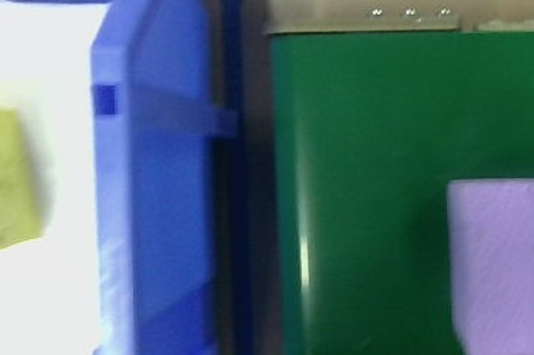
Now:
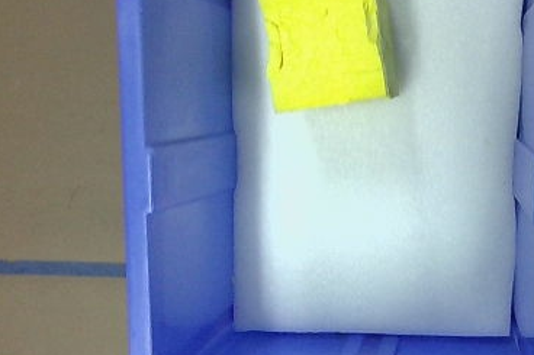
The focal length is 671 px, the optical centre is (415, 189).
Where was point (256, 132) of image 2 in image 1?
out of view
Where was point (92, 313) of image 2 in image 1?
out of view
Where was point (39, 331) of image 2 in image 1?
out of view
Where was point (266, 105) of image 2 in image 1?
out of view
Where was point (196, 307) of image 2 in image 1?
out of view
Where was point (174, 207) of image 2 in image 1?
out of view
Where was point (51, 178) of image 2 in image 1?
out of view
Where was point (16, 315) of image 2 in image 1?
out of view
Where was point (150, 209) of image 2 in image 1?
out of view
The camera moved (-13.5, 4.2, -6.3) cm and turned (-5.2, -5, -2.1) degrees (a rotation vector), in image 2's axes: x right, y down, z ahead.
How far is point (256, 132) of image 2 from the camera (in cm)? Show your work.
In image 1: out of view, so can't triangulate
Depth ≈ 40.5 cm
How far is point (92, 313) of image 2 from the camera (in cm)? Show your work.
In image 1: out of view, so can't triangulate
Depth ≈ 46.3 cm
